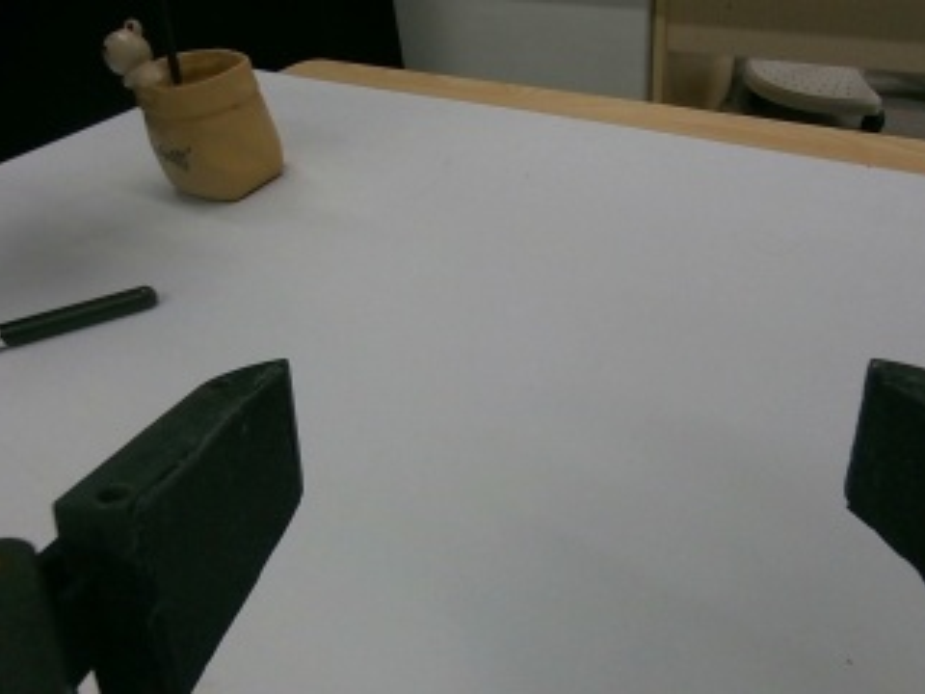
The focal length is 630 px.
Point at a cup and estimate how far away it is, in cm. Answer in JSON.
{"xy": [215, 122], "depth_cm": 38.7}
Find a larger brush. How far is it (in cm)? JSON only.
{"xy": [53, 322], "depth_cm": 32.0}
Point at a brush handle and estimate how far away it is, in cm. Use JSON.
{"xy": [174, 59], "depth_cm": 40.2}
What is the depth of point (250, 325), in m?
0.315
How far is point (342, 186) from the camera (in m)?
0.420
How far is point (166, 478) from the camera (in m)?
0.063
